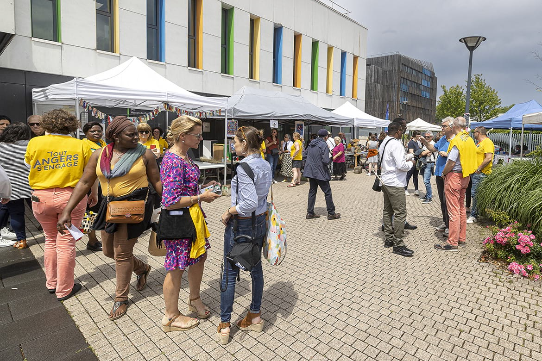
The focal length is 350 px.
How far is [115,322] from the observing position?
11.1 ft

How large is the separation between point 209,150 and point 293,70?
8918 millimetres

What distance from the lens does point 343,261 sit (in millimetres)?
5078

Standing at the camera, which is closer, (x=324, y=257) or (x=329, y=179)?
(x=324, y=257)

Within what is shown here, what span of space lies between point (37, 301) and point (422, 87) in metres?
80.2

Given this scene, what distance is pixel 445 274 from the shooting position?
15.3 feet

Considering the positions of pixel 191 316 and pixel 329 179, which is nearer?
pixel 191 316

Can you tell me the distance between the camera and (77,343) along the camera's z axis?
304cm

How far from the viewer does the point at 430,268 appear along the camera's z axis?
486cm

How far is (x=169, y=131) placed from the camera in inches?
123

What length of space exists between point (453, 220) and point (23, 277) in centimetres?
613

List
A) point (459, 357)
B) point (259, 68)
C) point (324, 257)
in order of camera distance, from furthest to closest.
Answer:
point (259, 68) → point (324, 257) → point (459, 357)

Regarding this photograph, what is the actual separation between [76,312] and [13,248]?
107 inches

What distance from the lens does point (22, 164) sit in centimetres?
526

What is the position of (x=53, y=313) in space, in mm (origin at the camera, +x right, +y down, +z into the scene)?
(-2199, 1346, 3525)

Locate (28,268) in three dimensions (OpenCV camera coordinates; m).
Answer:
(-3.24, 1.18, 4.67)

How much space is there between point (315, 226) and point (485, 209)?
3313 mm

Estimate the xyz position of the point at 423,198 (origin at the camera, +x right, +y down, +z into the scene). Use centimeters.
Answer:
(438, 51, 1001)

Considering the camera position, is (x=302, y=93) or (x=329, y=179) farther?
(x=302, y=93)

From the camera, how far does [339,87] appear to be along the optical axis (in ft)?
76.7

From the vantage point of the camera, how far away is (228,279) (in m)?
2.98

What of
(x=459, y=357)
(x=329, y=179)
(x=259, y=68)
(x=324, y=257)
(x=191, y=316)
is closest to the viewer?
(x=459, y=357)

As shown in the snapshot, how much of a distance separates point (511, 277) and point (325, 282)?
248cm
